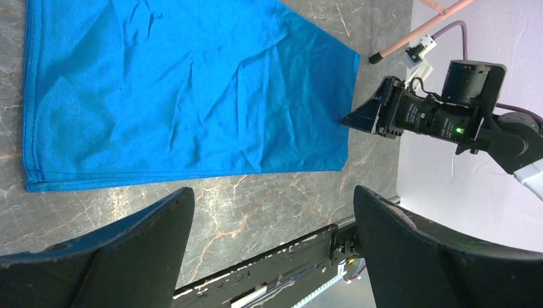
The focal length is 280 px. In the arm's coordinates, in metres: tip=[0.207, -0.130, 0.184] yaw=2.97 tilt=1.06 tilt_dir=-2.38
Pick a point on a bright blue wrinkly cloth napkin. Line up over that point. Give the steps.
Bright blue wrinkly cloth napkin: pixel (187, 89)
Where the gripper would land: (142, 161)
Error right in the image ≈ 0.050 m
Error up in the image ≈ 0.073 m
Image right, in the arm's axes = (cos(yaw), sin(yaw)) = (cos(2.97), sin(2.97)) = (-0.985, 0.171)
Image up, in the arm's axes = (-sin(yaw), cos(yaw)) = (-0.171, -0.985)
Move = error right × image right + error up × image up = 0.050 × (-0.985, 0.171) + 0.073 × (-0.171, -0.985) = (-0.062, -0.063) m
Target = tip + move = (0.207, -0.130) + (-0.062, -0.063) = (0.145, -0.193) m
Distance to move = √((-0.062)² + (-0.063)²) = 0.088 m
Lined up already (within 0.02 m)? 0.088 ≥ 0.02, so no
